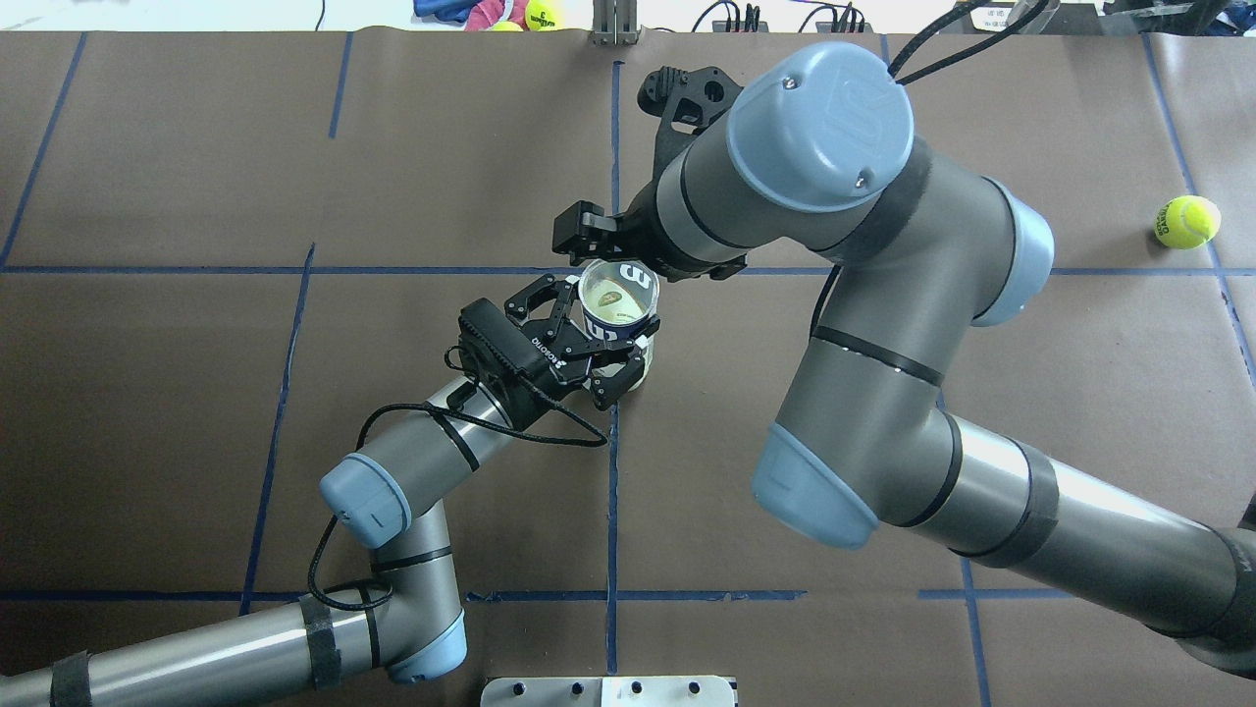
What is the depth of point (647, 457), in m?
0.815
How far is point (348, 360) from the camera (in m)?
0.851
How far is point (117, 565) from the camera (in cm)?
76.0
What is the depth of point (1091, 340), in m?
0.864
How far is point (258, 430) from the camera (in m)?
0.818
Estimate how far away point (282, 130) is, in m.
0.973
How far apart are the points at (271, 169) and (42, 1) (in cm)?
66.9
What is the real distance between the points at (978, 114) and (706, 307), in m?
0.505
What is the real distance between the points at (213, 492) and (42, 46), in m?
0.769
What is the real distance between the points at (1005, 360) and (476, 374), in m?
0.659
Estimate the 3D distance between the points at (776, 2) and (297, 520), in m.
1.109
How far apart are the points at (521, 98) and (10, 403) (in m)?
0.744
